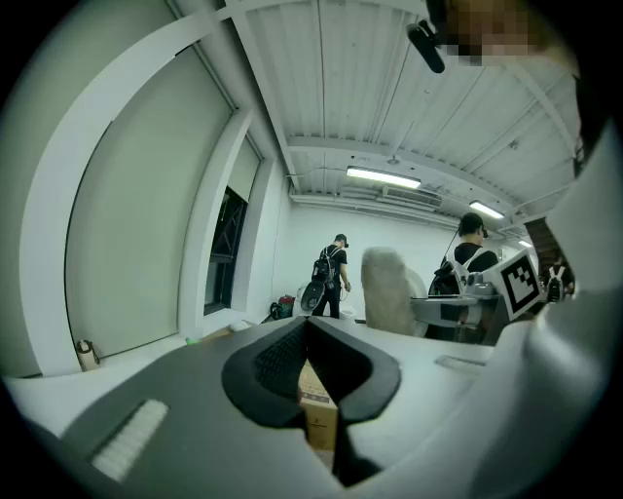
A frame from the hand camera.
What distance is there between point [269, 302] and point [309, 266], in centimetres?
The distance is about 111.8 cm.
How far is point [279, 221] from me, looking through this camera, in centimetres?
256.6 cm from the camera.
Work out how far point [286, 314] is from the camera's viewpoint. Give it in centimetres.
Maybe 272.3 cm.
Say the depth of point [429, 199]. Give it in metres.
2.310 m, roughly.
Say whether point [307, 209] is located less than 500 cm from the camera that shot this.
Yes.
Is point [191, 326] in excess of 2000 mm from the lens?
No.
